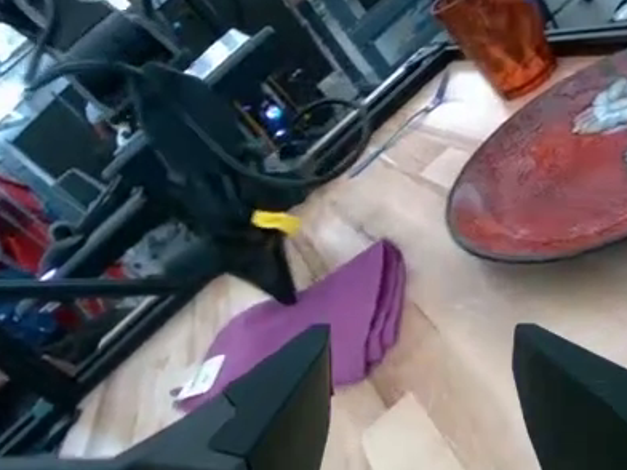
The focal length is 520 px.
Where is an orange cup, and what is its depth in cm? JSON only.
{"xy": [483, 10], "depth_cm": 49.0}
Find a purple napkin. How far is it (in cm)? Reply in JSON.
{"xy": [352, 301], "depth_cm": 42.2}
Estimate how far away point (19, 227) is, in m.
2.657
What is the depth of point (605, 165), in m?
0.341
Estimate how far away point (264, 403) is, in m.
0.070
